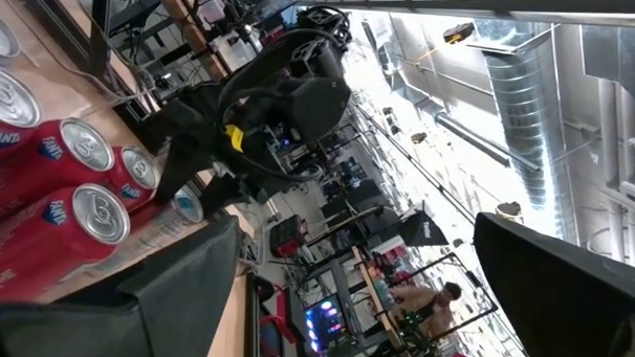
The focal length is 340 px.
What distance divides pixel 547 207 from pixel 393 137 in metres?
2.526

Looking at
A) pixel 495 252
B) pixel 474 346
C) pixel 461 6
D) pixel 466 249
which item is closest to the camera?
pixel 495 252

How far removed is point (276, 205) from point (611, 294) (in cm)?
438.1

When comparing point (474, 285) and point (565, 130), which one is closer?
point (565, 130)

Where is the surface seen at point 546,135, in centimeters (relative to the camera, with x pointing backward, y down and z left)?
(-296.5, -38.1, -202.9)

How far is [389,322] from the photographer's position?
126.68 inches

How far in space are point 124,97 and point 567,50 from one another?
305.6 cm

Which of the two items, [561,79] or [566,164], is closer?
[561,79]

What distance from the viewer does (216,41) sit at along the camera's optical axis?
6.835 feet

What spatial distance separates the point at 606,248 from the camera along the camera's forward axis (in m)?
3.281

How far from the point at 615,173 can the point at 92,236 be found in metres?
3.579

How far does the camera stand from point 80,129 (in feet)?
1.002

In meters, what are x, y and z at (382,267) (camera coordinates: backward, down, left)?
(-4.009, 1.045, -0.771)

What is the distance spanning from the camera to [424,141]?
211.78 inches

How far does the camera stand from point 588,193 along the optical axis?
10.203 feet

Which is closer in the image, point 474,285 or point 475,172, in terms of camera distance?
point 474,285

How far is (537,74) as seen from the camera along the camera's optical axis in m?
2.729

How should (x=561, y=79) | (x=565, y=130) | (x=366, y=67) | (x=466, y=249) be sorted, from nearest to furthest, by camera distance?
(x=561, y=79), (x=565, y=130), (x=466, y=249), (x=366, y=67)

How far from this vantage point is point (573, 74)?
2600mm

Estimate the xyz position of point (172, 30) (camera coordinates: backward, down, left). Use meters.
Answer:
(-2.789, -1.216, 1.193)

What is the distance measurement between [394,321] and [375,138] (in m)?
2.918

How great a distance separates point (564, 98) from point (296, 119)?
3.301m

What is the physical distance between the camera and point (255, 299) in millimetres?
717
